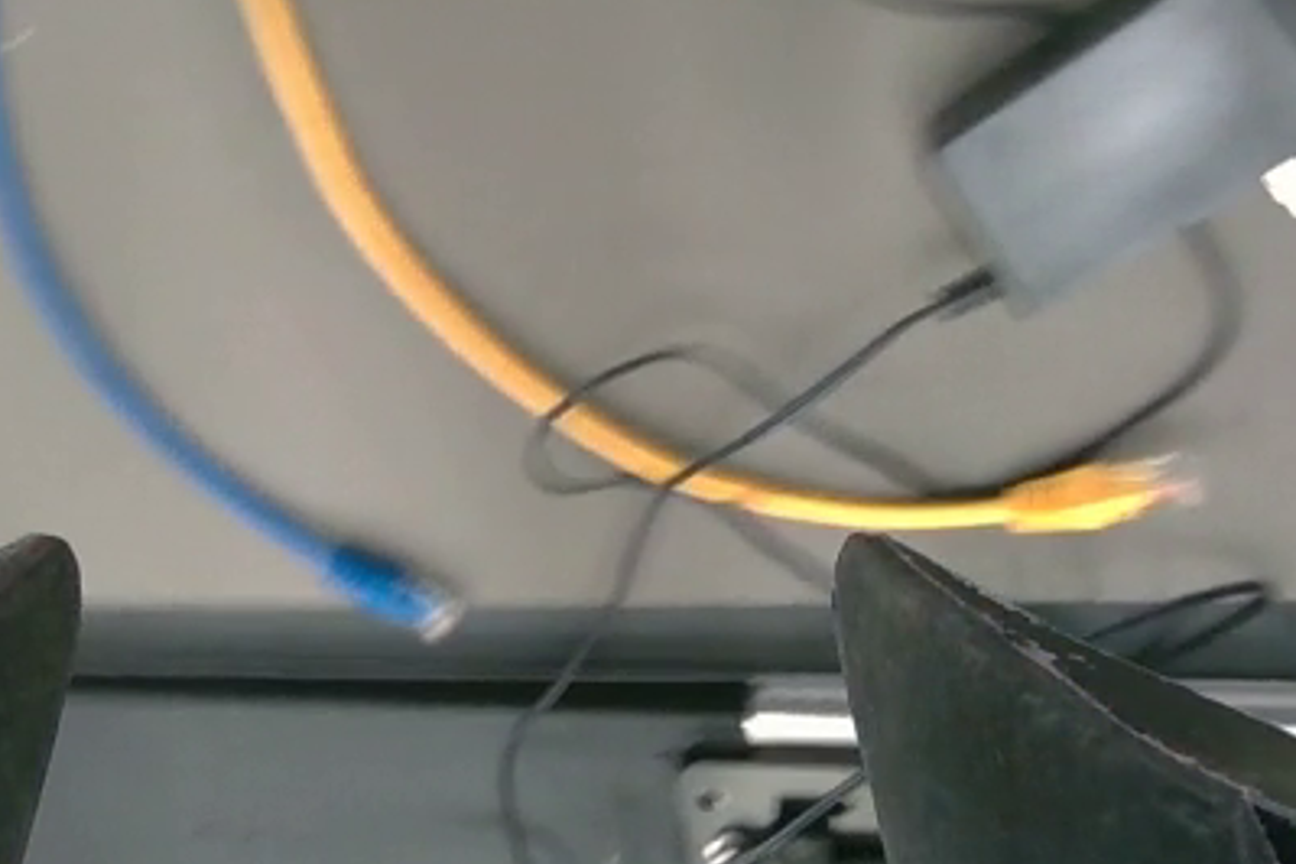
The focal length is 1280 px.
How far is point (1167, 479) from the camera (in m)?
0.303
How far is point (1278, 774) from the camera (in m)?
0.080
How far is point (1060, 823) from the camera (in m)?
0.094
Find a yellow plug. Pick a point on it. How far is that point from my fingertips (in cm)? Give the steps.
Where the fingertips would meet: at (451, 557), depth ≈ 14.9 cm
Yellow plug: at (1102, 495), depth ≈ 30.6 cm
Forward = object depth − fingertip depth = 30.6 − 14.9 = 15.7 cm
Right of the fingertips ≈ 15.4 cm
Down from the fingertips ≈ 0.7 cm
Distance = √(forward² + right² + down²) = √(15.7² + 15.4² + 0.7²) = 22.0 cm
